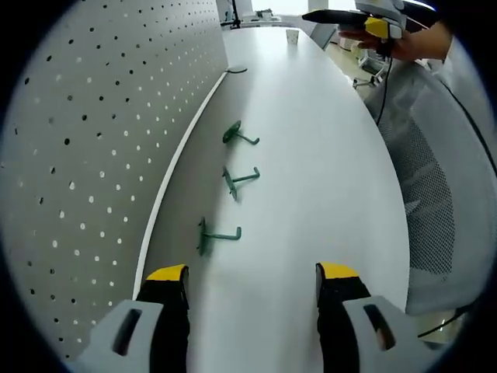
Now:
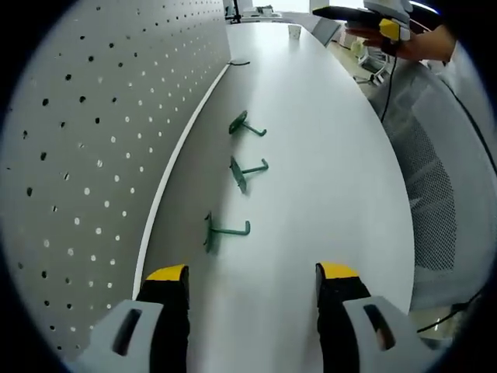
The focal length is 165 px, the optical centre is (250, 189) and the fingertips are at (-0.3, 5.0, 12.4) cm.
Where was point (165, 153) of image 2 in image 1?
[163, 163]
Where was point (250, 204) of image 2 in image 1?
[242, 211]
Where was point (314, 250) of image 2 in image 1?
[310, 253]
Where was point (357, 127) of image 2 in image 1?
[352, 132]
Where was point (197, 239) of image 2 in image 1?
[191, 244]
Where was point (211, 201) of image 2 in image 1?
[206, 207]
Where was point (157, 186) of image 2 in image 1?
[156, 193]
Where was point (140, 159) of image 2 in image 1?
[140, 169]
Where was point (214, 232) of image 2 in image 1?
[207, 237]
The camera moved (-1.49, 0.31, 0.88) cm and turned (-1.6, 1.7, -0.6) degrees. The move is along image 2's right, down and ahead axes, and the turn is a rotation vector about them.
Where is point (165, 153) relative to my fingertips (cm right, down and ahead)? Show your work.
Same point in image 1: (163, 163)
Lens distortion: too large to triangulate
Estimated depth ≈ 19.3 cm
Right of the camera ≈ -11.2 cm
Down from the camera ≈ -4.8 cm
Offset = (right, down, depth) − fingertips = (-11.2, -4.8, 19.3) − (-0.3, 5.0, 12.4) = (-10.9, -9.8, 6.9) cm
Between the fingers? no
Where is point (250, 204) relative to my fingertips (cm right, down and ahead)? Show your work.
Same point in image 1: (242, 211)
Lens distortion: small
Without the rotation = (242, 211) rotated by (1.6, -1.7, 0.6) degrees = (237, 206)
Disparity in x = 237 − 250 = -13 px
Pixels from centre = 237 − 250 = -13 px
Depth = (focal length × move right − pixels from centre × move ahead) / disparity = (165 × (-1.49) − (-13) × 0.88) / (-13) = (-245.85 − (-11.44)) / (-13) = -234.41 / (-13) = 18.0 cm
Right of the camera = (x − centre x) × depth / focal length = (250 − 250) × 18.0 / 165 = 0.0 cm
Down from the camera = (y − centre y) × depth / focal length = (204 − 189) × 18.0 / 165 = 1.6 cm
Offset = (right, down, depth) − fingertips = (0.0, 1.6, 18.0) − (-0.3, 5.0, 12.4) = (0.3, -3.4, 5.6) cm
Between the fingers? no
